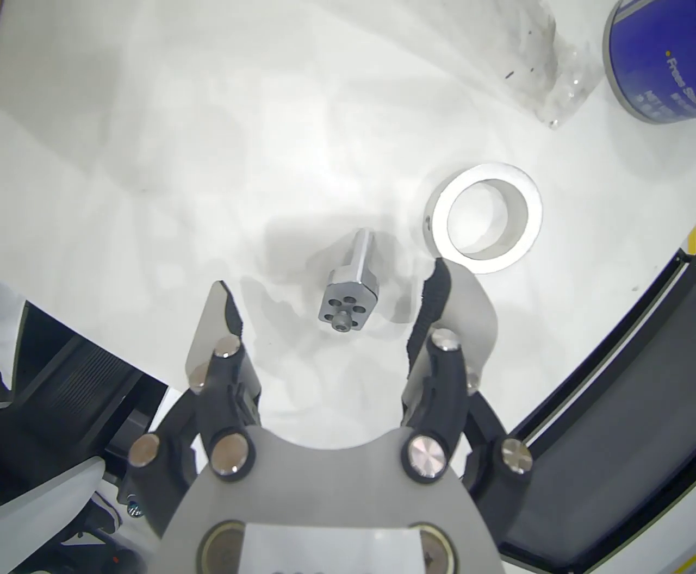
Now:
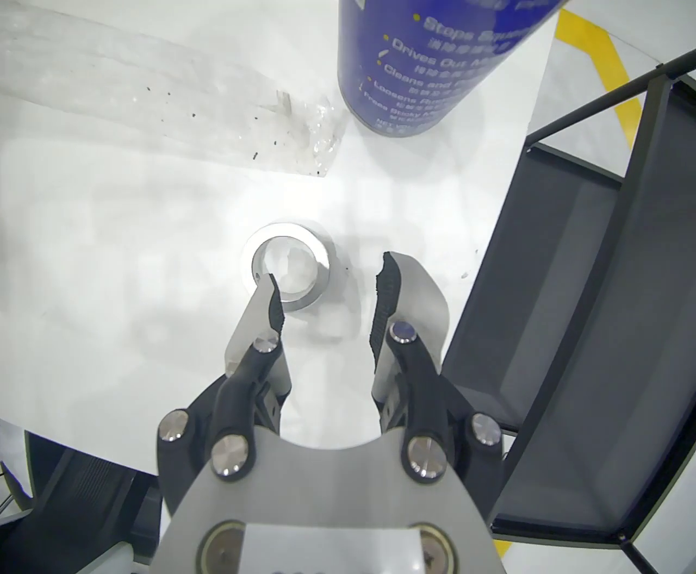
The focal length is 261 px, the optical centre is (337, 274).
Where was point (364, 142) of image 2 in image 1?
[606, 109]
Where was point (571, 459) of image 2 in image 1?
[557, 489]
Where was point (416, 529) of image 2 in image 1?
on the gripper
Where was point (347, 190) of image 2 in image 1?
[571, 155]
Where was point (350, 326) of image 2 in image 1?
[506, 306]
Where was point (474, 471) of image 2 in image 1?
on the gripper
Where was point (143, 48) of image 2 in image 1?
out of view
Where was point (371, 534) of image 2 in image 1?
on the gripper
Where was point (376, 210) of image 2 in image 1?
[589, 188]
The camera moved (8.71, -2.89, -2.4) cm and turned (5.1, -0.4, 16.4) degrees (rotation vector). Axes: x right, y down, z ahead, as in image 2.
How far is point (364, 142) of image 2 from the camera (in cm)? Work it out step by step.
In image 1: (606, 109)
Lens distortion: too large to triangulate
Estimated depth: about 13.6 cm
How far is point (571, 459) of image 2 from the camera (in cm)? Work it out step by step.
In image 1: (557, 489)
Lens distortion: too large to triangulate
Estimated depth: about 39.4 cm
